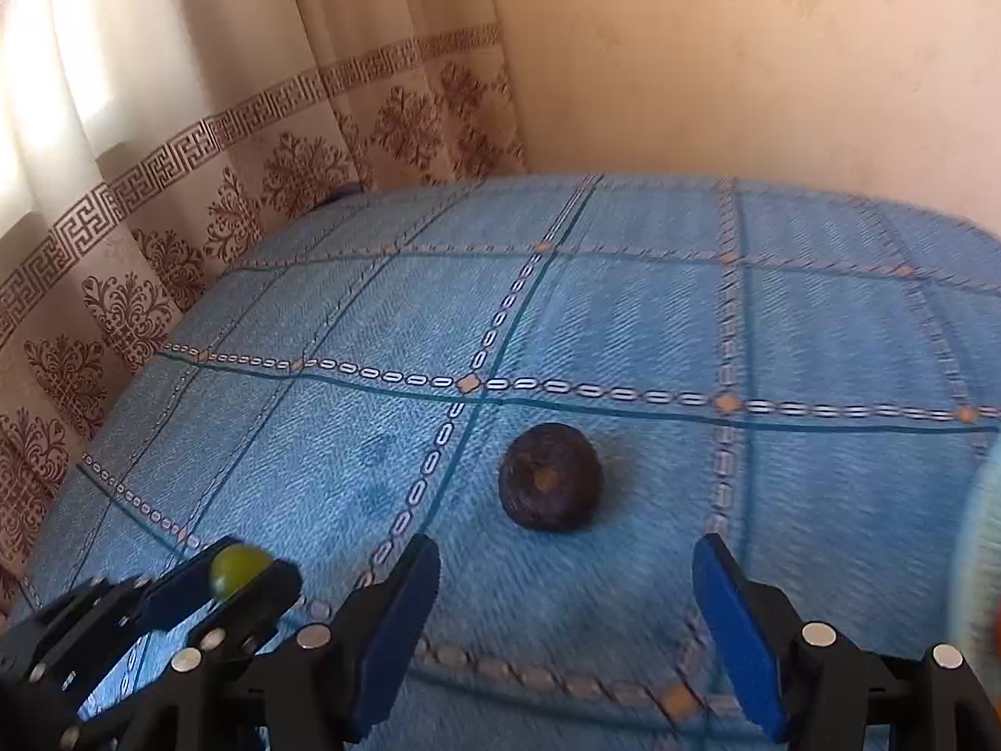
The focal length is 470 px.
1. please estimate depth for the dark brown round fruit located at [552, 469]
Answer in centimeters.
17.1 cm
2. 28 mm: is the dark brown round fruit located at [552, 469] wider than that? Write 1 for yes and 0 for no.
1
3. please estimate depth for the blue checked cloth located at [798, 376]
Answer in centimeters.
20.7 cm
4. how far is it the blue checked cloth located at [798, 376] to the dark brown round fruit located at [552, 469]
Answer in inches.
5.1 in
